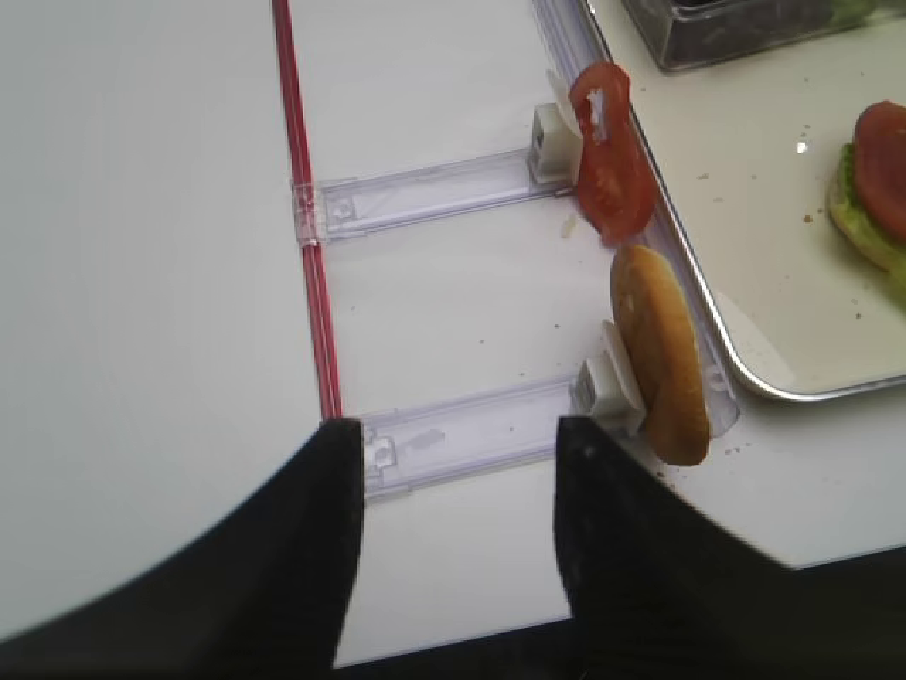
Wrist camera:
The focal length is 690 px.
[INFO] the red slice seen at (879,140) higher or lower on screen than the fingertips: higher
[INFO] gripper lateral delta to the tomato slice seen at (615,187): right: 83 millimeters
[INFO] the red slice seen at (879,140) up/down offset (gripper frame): up: 21 millimeters
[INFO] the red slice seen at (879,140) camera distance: 338 millimeters
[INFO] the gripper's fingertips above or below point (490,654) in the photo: above
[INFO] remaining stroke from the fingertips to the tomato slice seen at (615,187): 248 millimeters
